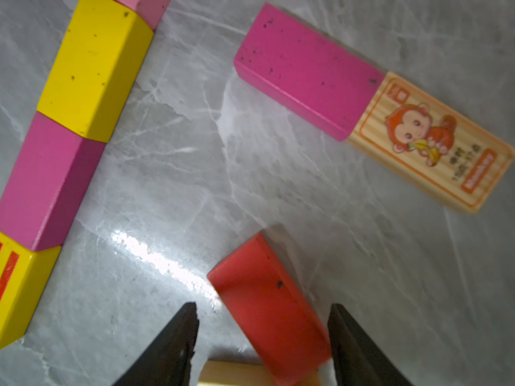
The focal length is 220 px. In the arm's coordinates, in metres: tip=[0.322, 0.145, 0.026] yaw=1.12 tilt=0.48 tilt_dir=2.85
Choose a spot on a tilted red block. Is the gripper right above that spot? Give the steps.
Tilted red block: at (267, 293)
Going straight down, the gripper lands at: (264, 315)
Gap right in the image ≈ 0.001 m
Gap up in the image ≈ 0.009 m
Image right, in the arm's axes = (cos(yaw), sin(yaw)) = (cos(1.12), sin(1.12)) = (0.436, 0.900)
Image up, in the arm's axes = (-sin(yaw), cos(yaw)) = (-0.900, 0.436)
Move = gap right × image right + gap up × image up = 0.001 × (0.436, 0.900) + 0.009 × (-0.900, 0.436) = (-0.008, 0.005) m
New position = tip + move = (0.322, 0.145) + (-0.008, 0.005) = (0.314, 0.150) m
Distance to move = √((-0.008)² + 0.005²) = 0.009 m
Lined up (within 0.02 m)? 0.009 < 0.02, so yes
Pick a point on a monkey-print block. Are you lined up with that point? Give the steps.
Monkey-print block: at (431, 140)
Going straight down, the gripper lands at: (264, 315)
Gap right in the image ≈ 0.070 m
Gap up in the image ≈ 0.072 m
Image right, in the arm's axes = (cos(yaw), sin(yaw)) = (cos(1.12), sin(1.12)) = (0.436, 0.900)
Image up, in the arm's axes = (-sin(yaw), cos(yaw)) = (-0.900, 0.436)
Move = gap right × image right + gap up × image up = 0.070 × (0.436, 0.900) + 0.072 × (-0.900, 0.436) = (-0.034, 0.094) m
New position = tip + move = (0.322, 0.145) + (-0.034, 0.094) = (0.288, 0.239) m
Distance to move = √((-0.034)² + 0.094²) = 0.100 m
Lined up (within 0.02 m)? 0.100 ≥ 0.02, so no
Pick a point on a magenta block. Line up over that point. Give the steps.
Magenta block: at (304, 70)
Going straight down, the gripper lands at: (264, 315)
Gap right in the image ≈ 0.017 m
Gap up in the image ≈ 0.100 m
Image right, in the arm's axes = (cos(yaw), sin(yaw)) = (cos(1.12), sin(1.12)) = (0.436, 0.900)
Image up, in the arm's axes = (-sin(yaw), cos(yaw)) = (-0.900, 0.436)
Move = gap right × image right + gap up × image up = 0.017 × (0.436, 0.900) + 0.100 × (-0.900, 0.436) = (-0.083, 0.059) m
New position = tip + move = (0.322, 0.145) + (-0.083, 0.059) = (0.239, 0.204) m
Distance to move = √((-0.083)² + 0.059²) = 0.102 m
Lined up already (within 0.02 m)? 0.102 ≥ 0.02, so no
